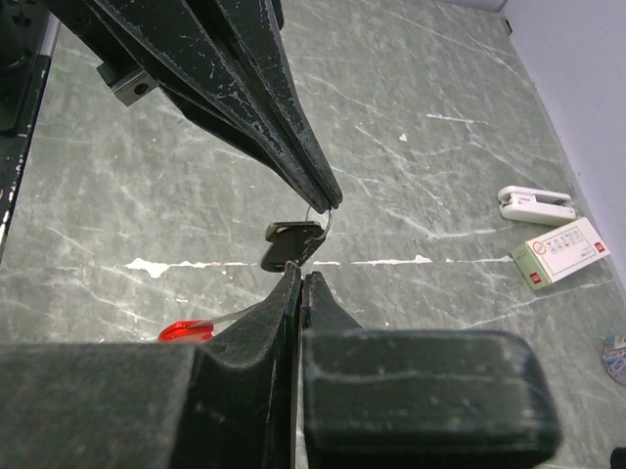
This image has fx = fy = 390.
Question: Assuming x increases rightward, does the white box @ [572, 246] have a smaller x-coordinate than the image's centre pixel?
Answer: no

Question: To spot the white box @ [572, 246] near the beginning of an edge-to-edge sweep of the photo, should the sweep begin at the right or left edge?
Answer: right

